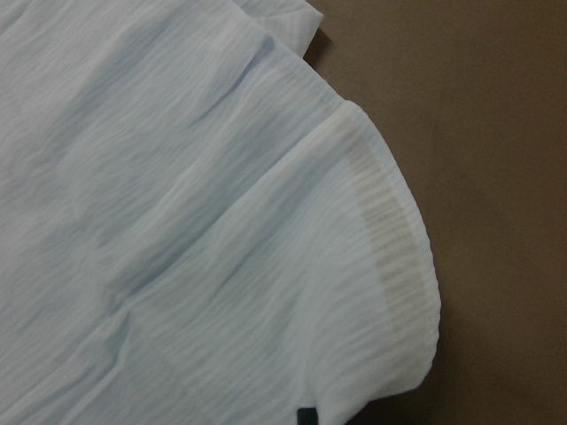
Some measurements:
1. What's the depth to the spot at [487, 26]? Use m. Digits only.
0.213
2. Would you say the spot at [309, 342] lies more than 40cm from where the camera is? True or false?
false
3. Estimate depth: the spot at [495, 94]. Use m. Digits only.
0.204
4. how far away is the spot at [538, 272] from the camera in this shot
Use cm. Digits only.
18.2
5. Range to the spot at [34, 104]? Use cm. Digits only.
26.6
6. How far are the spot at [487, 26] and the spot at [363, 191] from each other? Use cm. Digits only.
11.0
